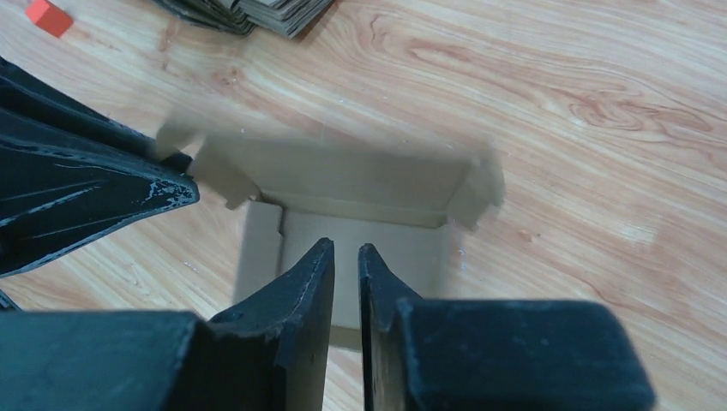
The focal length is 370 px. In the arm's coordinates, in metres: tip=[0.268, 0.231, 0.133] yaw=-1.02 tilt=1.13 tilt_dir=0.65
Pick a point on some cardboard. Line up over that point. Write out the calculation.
Cardboard: at (359, 196)
Going straight down, the gripper lands at: (389, 267)
Gap right in the image ≈ -0.021 m
Gap up in the image ≈ 0.053 m
Image right, in the arm's axes = (cos(yaw), sin(yaw)) = (cos(-1.02), sin(-1.02)) = (0.523, -0.852)
Image up, in the arm's axes = (-sin(yaw), cos(yaw)) = (0.852, 0.523)
Move = gap right · image right + gap up · image up = -0.021 · (0.523, -0.852) + 0.053 · (0.852, 0.523) = (0.034, 0.046) m
New position = tip + move = (0.268, 0.231) + (0.034, 0.046) = (0.302, 0.277) m
Length of the move = √(0.034² + 0.046²) = 0.057 m
Already lined up (within 0.02 m)? 0.057 ≥ 0.02, so no
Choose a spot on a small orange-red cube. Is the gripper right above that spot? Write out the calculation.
Small orange-red cube: at (49, 17)
Going straight down, the gripper lands at: (389, 267)
Gap right in the image ≈ -0.343 m
Gap up in the image ≈ 0.261 m
Image right, in the arm's axes = (cos(yaw), sin(yaw)) = (cos(-1.02), sin(-1.02)) = (0.523, -0.852)
Image up, in the arm's axes = (-sin(yaw), cos(yaw)) = (0.852, 0.523)
Move = gap right · image right + gap up · image up = -0.343 · (0.523, -0.852) + 0.261 · (0.852, 0.523) = (0.043, 0.429) m
New position = tip + move = (0.268, 0.231) + (0.043, 0.429) = (0.311, 0.660) m
Length of the move = √(0.043² + 0.429²) = 0.431 m
Lined up (within 0.02 m)? 0.431 ≥ 0.02, so no
